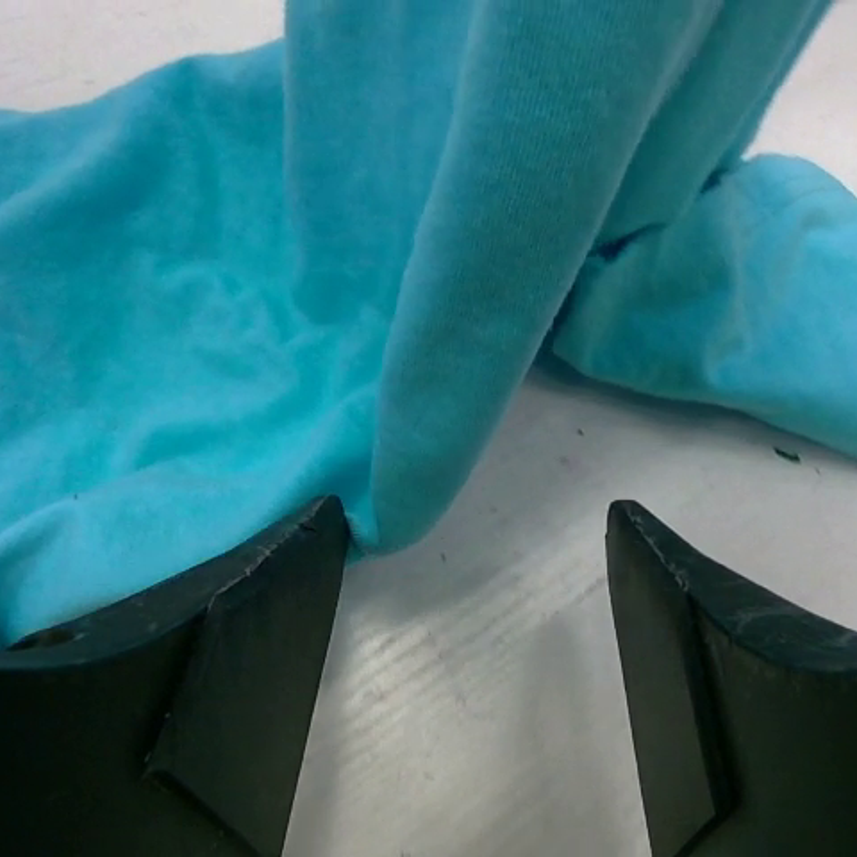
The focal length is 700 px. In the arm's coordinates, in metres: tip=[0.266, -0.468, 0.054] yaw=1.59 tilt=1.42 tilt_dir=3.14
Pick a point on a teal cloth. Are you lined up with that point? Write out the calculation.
Teal cloth: at (250, 284)
Where the gripper would land, going straight down: (472, 514)
Gap right in the image ≈ -0.059 m
Gap up in the image ≈ 0.066 m
Image right, in the arm's axes = (cos(yaw), sin(yaw)) = (cos(1.59), sin(1.59)) = (-0.019, 1.000)
Image up, in the arm's axes = (-sin(yaw), cos(yaw)) = (-1.000, -0.019)
Move = gap right * image right + gap up * image up = -0.059 * (-0.019, 1.000) + 0.066 * (-1.000, -0.019) = (-0.065, -0.060) m
Goal = tip + move = (0.266, -0.468) + (-0.065, -0.060) = (0.201, -0.528) m
Distance to move = sqrt((-0.065)^2 + (-0.060)^2) = 0.088 m
Lined up (within 0.02 m)? 0.088 >= 0.02, so no
